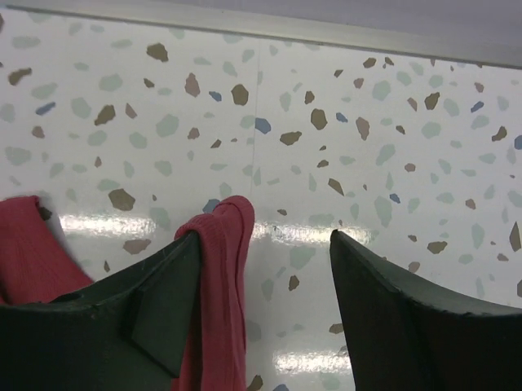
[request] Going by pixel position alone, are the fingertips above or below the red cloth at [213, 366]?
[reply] above
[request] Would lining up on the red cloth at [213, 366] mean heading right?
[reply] no
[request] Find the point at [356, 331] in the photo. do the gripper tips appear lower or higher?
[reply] higher
